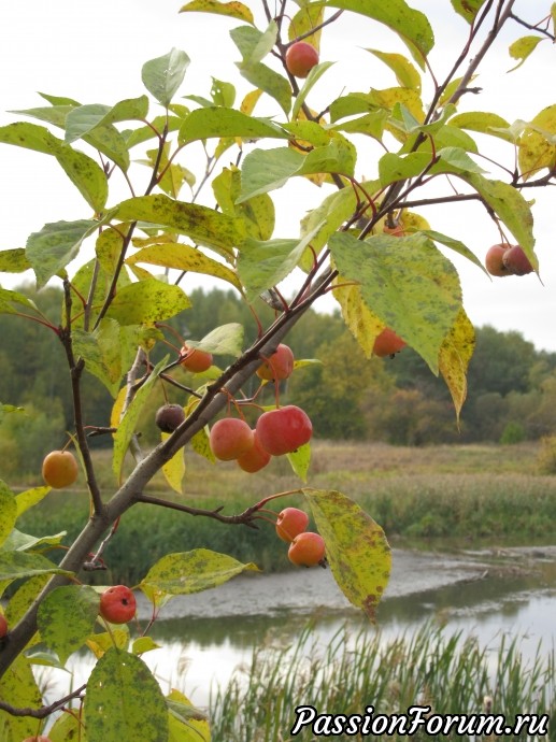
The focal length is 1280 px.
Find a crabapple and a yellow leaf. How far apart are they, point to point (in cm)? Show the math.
Crabapple: pixel (284, 429), depth ≈ 66.5 cm
Yellow leaf: pixel (352, 547), depth ≈ 64.1 cm
Difference in the image plane ≈ 6.7 cm
Depth difference = 66.5 - 64.1 = 2.4 cm
Straight-line distance = sqrt(difference in the image plane^2 + depth difference^2) = sqrt(6.7^2 + 2.4^2) = 7.1 cm
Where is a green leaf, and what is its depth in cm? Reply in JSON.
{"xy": [403, 286], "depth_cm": 51.8}
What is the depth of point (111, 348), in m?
0.608
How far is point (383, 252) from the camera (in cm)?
53.1
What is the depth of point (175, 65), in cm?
63.0
